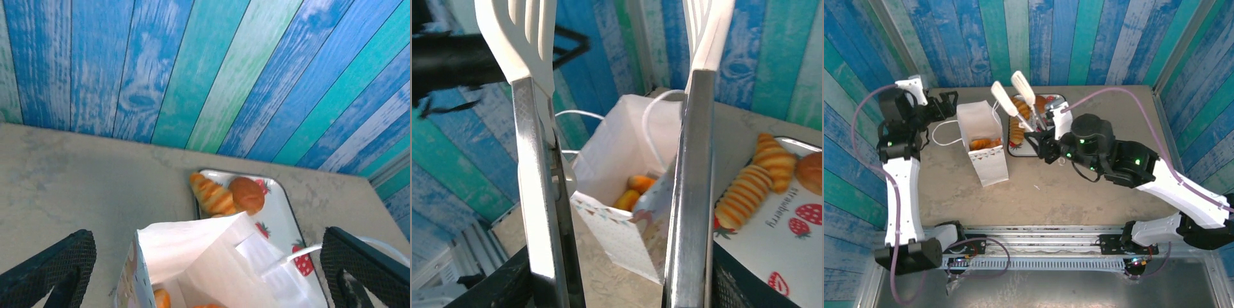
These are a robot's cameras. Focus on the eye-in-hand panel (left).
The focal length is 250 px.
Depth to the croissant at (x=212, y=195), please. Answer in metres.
0.533 m
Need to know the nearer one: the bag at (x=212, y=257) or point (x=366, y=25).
the bag at (x=212, y=257)
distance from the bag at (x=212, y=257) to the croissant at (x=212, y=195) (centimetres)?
20.9 cm
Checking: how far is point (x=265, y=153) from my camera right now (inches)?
29.9 in
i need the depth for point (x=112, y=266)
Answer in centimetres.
42.2 cm
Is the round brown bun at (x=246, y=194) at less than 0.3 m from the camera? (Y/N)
N
